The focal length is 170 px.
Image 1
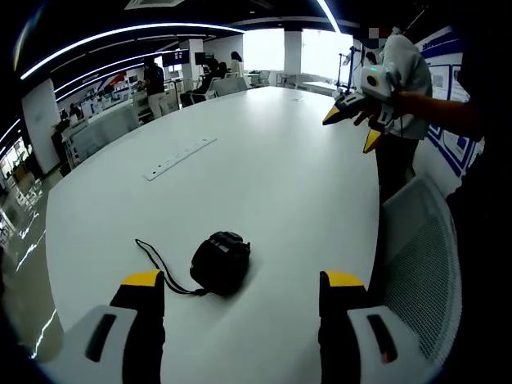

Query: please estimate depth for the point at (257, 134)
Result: 64.2 centimetres
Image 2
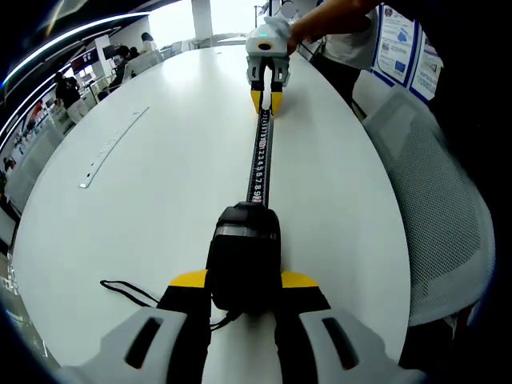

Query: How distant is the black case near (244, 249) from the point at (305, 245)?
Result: 11.1 centimetres
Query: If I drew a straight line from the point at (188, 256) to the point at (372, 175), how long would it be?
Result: 29.8 centimetres
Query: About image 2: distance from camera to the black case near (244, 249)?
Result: 8.8 centimetres
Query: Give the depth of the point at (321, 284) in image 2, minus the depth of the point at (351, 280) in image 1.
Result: 6.4 centimetres
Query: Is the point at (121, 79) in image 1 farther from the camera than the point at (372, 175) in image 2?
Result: yes
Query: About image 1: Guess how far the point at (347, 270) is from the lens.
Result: 25.1 centimetres
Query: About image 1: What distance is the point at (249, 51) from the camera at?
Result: 469.1 centimetres
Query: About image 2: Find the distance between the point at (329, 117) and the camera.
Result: 32.6 centimetres
